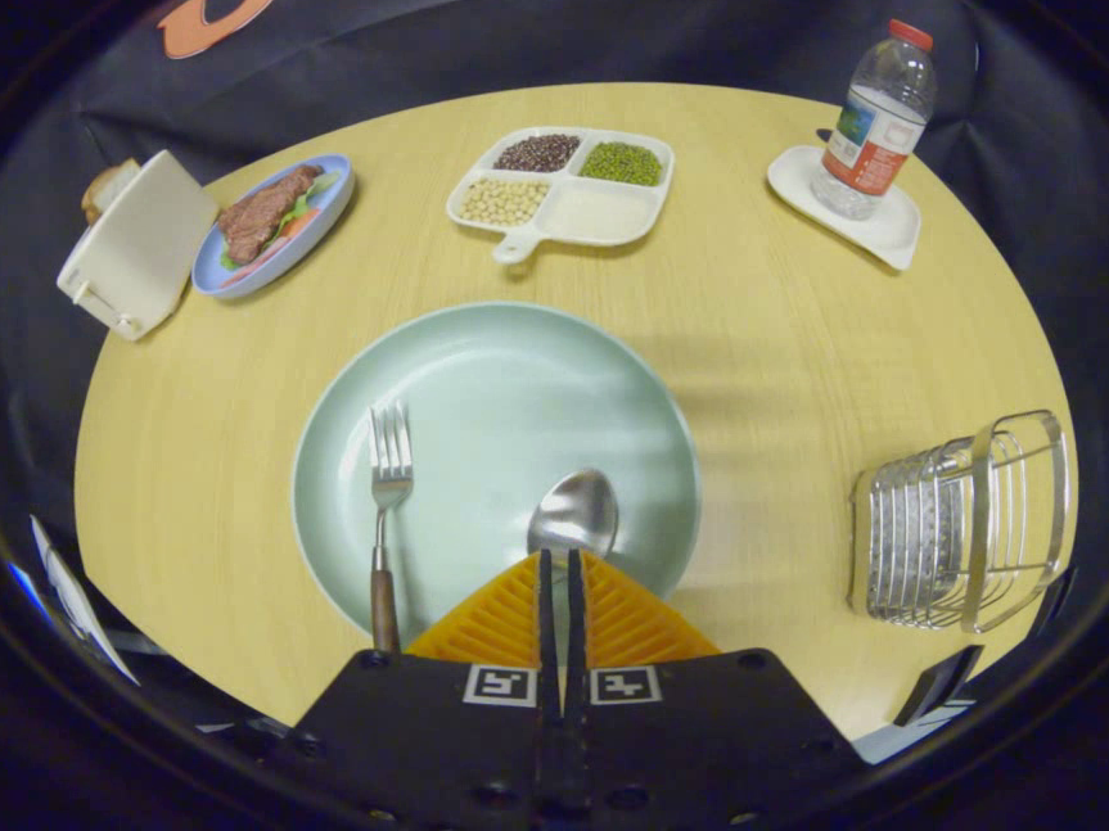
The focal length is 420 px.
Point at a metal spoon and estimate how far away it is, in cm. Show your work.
Pixel: (577, 514)
Endpoints: (533, 513), (617, 513)
Size in the image = 617 - 533 = 84 px
Actual size ≈ 3.9 cm
Distance from the camera = focal length × actual size / size in the image = 420 × 3.9 / 84 = 19.5 cm
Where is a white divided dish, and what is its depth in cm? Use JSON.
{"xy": [594, 212], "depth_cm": 27.4}
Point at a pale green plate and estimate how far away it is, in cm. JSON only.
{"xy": [537, 402], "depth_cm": 21.4}
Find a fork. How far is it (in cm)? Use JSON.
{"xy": [388, 424], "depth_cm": 21.4}
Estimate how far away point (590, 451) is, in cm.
20.1
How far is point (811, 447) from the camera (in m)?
0.200
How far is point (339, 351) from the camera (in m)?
0.254
